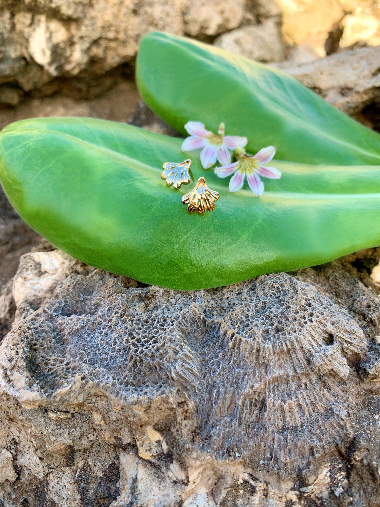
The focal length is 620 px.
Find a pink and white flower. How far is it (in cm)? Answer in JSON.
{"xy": [211, 143], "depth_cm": 21.5}
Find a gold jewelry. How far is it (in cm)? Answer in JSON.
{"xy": [200, 198], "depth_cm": 18.3}
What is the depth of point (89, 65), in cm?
27.9
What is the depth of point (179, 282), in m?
0.183
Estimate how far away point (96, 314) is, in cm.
18.1
